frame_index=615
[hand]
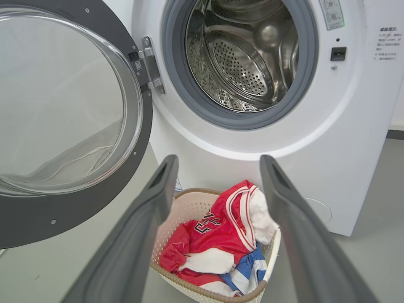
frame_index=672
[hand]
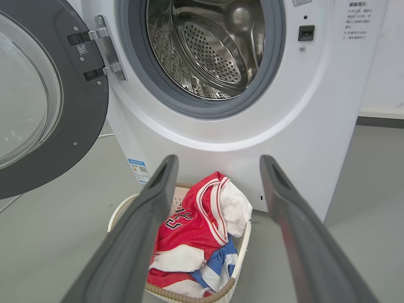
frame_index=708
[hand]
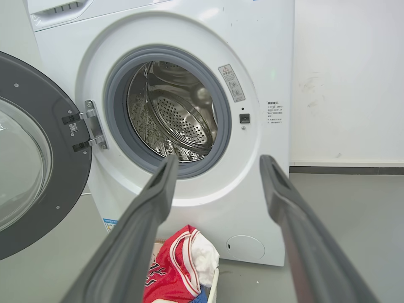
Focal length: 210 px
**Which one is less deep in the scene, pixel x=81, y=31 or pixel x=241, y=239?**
pixel x=81, y=31

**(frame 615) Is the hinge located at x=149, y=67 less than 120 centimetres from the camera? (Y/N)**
Y

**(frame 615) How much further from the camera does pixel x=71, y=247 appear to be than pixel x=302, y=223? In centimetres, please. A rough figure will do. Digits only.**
66

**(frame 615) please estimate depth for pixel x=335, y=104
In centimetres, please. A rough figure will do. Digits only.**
38

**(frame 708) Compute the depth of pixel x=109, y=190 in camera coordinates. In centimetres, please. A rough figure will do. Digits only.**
67

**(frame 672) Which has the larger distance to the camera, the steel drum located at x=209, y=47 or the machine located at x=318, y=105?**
steel drum

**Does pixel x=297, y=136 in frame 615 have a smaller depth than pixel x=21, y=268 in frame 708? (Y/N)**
Y

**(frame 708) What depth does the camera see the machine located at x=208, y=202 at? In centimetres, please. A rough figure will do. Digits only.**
57

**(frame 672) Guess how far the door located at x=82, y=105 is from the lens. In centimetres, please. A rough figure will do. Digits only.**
47

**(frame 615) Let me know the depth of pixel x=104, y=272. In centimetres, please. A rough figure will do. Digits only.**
6

